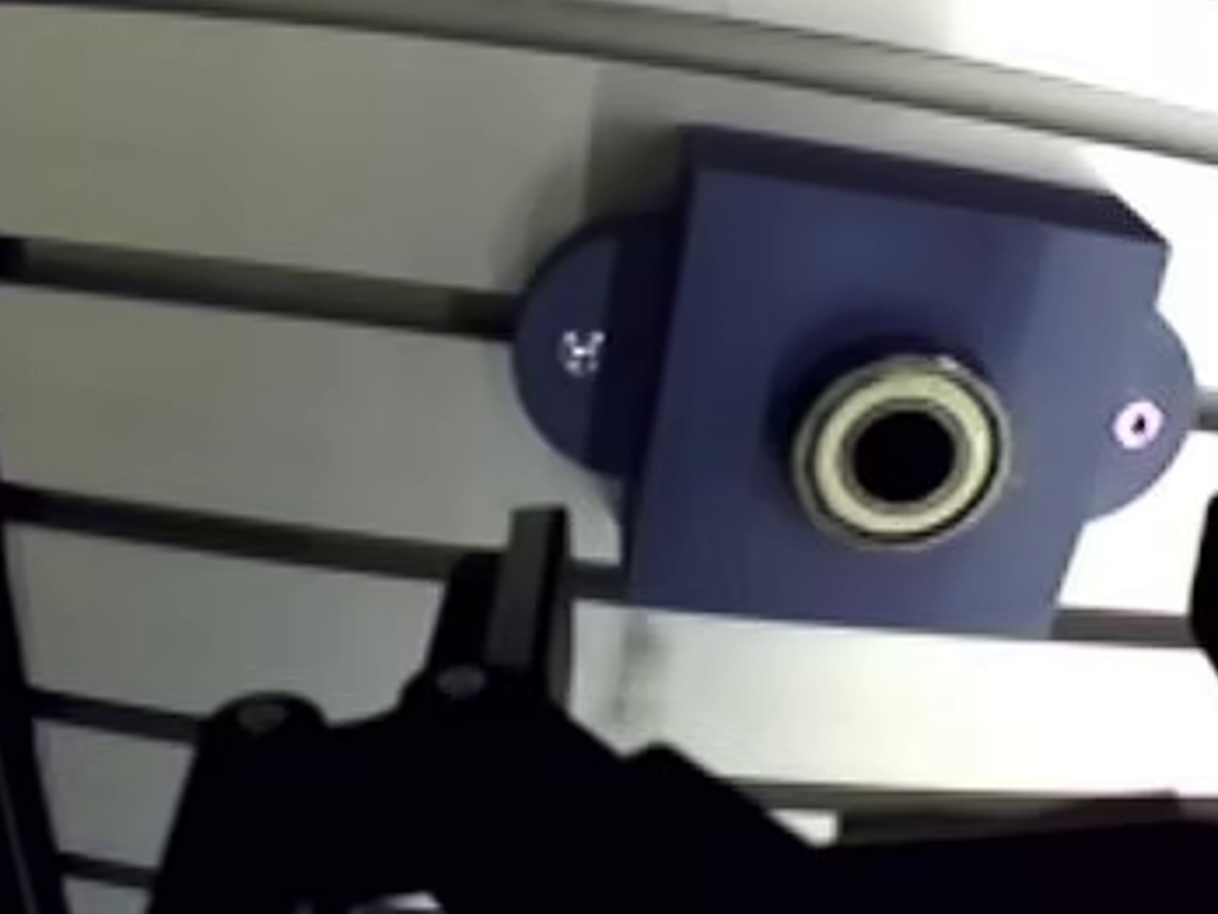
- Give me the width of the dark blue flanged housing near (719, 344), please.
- 77 mm
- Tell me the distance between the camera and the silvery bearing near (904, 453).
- 204 mm
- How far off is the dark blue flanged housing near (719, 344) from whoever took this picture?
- 198 mm
